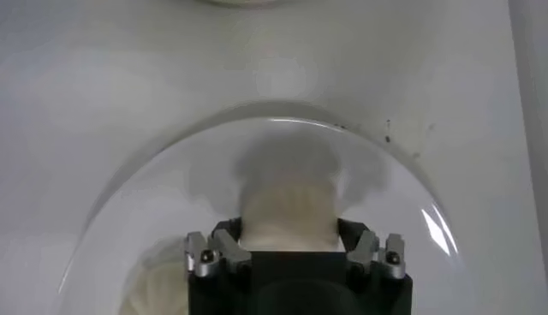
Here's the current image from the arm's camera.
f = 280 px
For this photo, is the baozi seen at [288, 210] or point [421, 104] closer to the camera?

baozi seen at [288, 210]

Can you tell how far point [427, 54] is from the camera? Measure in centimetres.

28.1

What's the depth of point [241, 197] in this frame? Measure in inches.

9.2

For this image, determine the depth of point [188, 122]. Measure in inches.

9.5

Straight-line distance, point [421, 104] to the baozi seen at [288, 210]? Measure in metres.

0.166

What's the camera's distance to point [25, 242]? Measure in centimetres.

21.4

